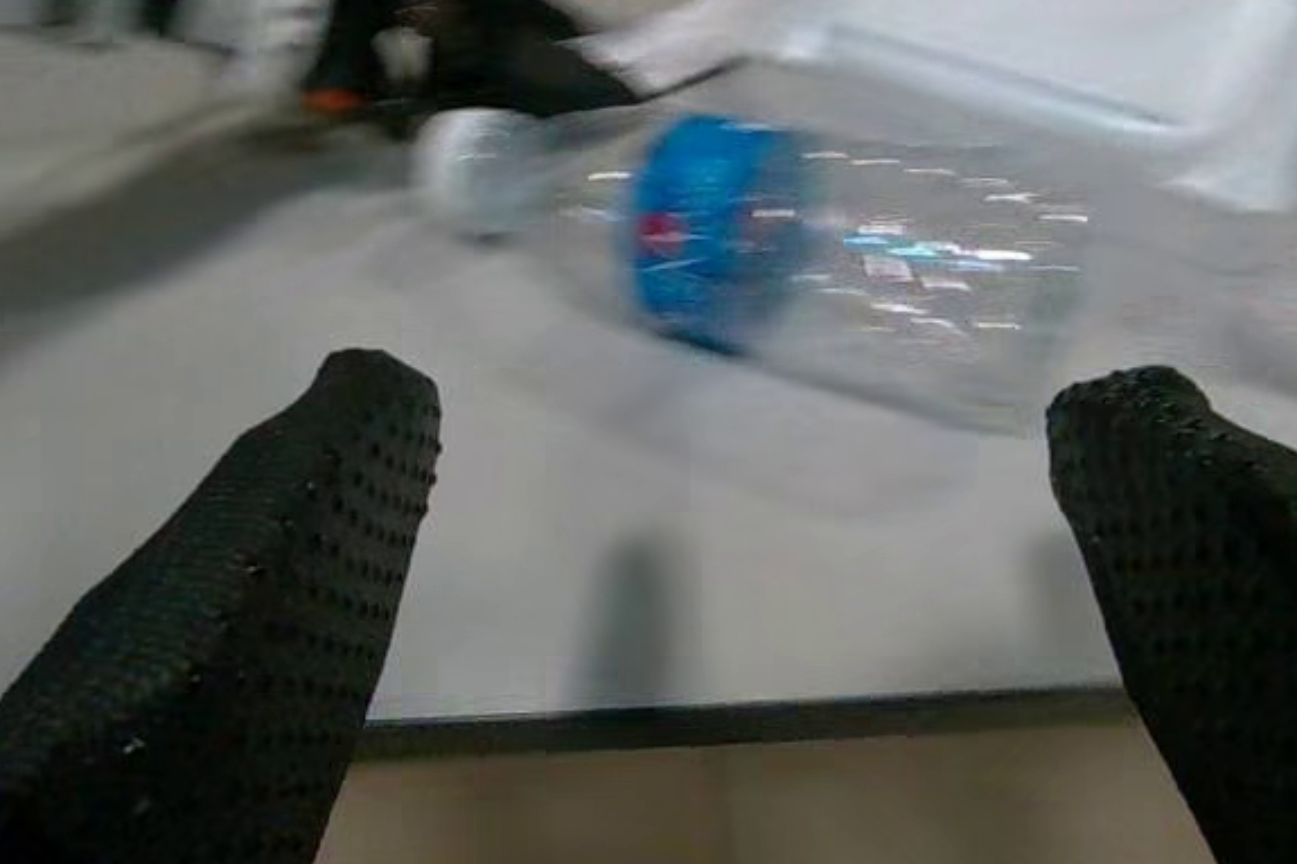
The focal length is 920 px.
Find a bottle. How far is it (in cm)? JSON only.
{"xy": [903, 276], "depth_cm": 20.3}
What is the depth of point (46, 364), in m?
0.227
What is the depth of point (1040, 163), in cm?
19.9
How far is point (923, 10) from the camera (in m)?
0.230
